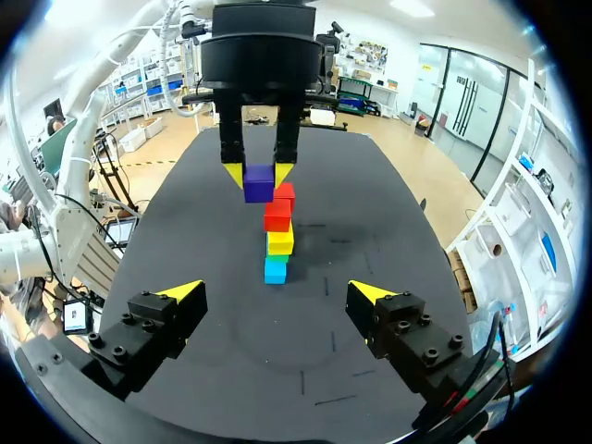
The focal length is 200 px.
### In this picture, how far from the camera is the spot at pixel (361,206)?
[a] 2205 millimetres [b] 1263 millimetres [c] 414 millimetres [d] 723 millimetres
c

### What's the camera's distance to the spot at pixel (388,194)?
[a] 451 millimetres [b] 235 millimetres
a

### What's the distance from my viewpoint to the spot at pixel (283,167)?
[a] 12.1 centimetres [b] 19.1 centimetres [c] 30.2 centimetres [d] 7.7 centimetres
b

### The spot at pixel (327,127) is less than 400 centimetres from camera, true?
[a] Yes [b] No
a

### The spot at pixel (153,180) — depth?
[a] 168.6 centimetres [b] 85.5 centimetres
a

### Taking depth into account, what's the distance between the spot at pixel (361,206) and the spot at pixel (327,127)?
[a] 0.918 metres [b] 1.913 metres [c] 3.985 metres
b

